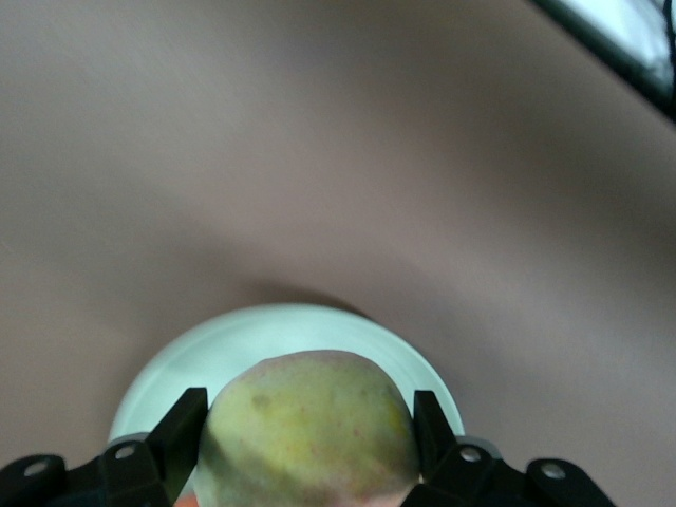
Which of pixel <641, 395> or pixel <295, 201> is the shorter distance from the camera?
pixel <295, 201>
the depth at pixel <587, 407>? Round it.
30 cm
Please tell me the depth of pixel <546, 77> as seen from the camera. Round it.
27 cm
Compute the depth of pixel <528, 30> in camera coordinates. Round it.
26 cm
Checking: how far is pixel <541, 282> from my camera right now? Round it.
29 cm
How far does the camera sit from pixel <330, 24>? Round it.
25 cm
